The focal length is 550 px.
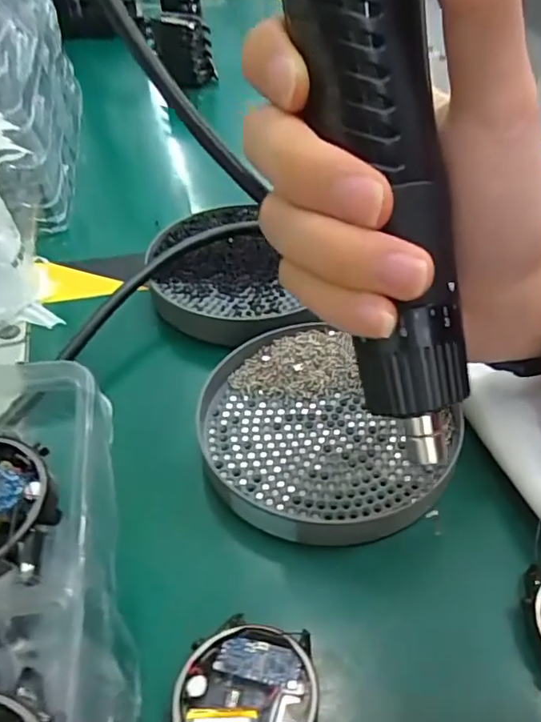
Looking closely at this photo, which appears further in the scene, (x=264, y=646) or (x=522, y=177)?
(x=264, y=646)

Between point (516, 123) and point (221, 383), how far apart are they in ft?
0.538

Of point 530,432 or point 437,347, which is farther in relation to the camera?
point 530,432

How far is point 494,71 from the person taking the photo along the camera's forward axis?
0.146 meters

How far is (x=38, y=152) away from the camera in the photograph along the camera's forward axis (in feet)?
1.221

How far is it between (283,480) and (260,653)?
0.070 m

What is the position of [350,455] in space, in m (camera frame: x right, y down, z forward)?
(0.036, 0.042, 0.231)

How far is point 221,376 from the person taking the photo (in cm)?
26.8

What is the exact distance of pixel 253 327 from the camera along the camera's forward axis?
0.287 m

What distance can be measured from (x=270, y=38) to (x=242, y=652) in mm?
182

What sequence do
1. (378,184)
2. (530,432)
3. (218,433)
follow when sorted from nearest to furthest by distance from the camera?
(378,184) → (530,432) → (218,433)

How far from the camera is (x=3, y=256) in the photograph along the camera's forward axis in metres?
0.308

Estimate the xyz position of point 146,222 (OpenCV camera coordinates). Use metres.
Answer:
(-0.167, -0.187, 0.835)

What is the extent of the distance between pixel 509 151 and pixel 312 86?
0.056 metres

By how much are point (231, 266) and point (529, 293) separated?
0.196 metres

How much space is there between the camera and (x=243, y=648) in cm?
17.5

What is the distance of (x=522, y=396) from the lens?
0.234 meters

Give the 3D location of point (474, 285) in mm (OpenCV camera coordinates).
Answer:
(64, -23, 167)

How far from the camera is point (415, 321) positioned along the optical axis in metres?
0.151

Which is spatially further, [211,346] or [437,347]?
[211,346]

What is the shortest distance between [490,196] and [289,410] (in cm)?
12.9

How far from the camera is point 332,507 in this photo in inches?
8.38

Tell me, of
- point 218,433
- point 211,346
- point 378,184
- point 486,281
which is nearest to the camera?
point 378,184
